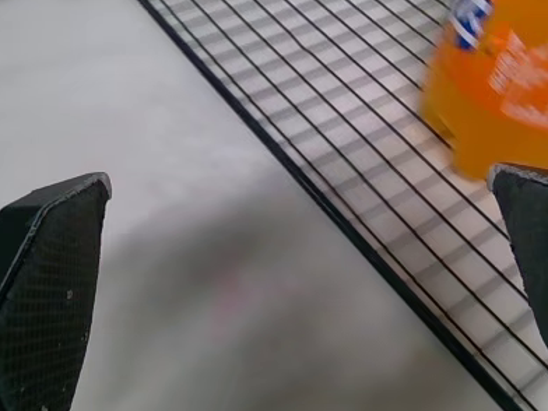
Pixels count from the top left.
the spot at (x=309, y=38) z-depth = 9.2 inches
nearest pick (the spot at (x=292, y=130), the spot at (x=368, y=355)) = The spot at (x=368, y=355)
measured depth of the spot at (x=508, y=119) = 7.0 inches
